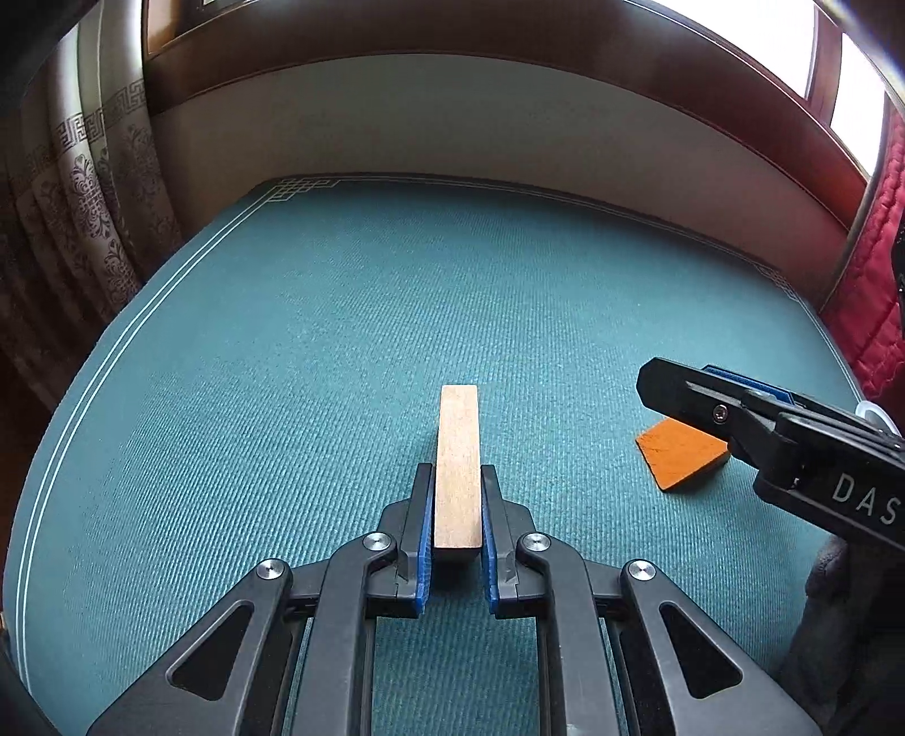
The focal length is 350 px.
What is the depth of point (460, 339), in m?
0.182
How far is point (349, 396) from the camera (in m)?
0.155
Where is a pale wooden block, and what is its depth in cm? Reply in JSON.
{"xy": [457, 465], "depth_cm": 10.3}
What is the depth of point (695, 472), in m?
0.124
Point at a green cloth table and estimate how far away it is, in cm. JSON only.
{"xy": [283, 351], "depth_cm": 16.9}
